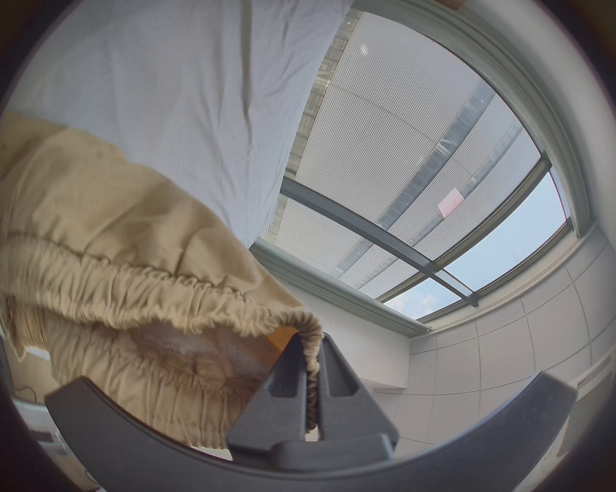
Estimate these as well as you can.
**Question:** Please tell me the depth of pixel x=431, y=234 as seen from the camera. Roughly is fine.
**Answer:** 126 cm

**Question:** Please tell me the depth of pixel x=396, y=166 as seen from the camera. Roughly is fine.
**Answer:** 102 cm

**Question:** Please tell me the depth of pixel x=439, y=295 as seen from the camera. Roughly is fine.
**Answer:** 165 cm

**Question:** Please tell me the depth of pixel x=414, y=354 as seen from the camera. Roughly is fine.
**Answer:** 196 cm

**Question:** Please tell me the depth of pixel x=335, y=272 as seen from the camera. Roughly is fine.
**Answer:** 189 cm

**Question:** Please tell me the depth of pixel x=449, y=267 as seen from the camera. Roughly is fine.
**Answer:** 142 cm

